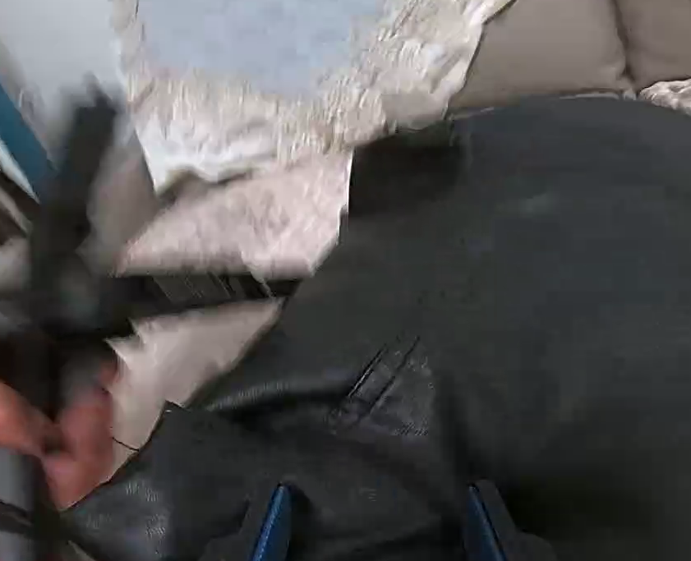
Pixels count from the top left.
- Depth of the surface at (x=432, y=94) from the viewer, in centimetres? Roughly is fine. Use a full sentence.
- The depth of the surface at (x=432, y=94) is 52 cm.
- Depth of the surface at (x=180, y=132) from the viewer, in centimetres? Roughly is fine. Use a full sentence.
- The depth of the surface at (x=180, y=132) is 70 cm.
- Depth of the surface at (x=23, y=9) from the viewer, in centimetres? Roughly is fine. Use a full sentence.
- The depth of the surface at (x=23, y=9) is 105 cm.
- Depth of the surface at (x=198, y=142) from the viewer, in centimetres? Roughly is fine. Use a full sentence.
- The depth of the surface at (x=198, y=142) is 69 cm.
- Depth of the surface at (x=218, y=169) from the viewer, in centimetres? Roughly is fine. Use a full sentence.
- The depth of the surface at (x=218, y=169) is 69 cm.
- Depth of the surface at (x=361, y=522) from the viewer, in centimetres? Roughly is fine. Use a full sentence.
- The depth of the surface at (x=361, y=522) is 11 cm.
